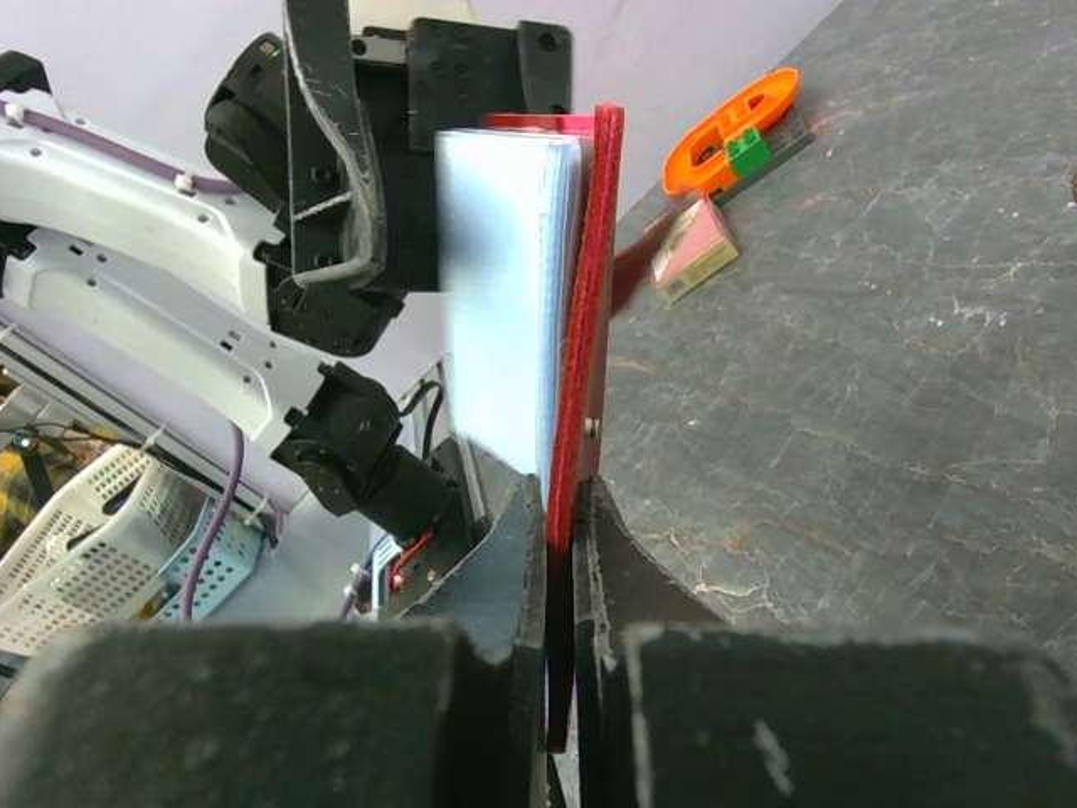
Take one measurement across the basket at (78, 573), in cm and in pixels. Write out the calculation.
Physical span ≈ 25.9 cm
Edge pixels: (20, 653), (164, 467)
Span in the image = √((164 - 20)² + (653 - 467)²) = 235 px
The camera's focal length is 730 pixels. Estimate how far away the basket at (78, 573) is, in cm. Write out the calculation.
Depth = focal length · physical span / span in the image = 730 · 25.9 / 235 = 80.5 cm
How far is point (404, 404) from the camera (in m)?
0.859
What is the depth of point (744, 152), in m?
0.595
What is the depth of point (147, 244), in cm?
39.8
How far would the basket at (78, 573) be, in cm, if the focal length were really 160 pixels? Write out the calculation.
Depth = focal length · physical span / span in the image = 160 · 25.9 / 235 = 17.6 cm
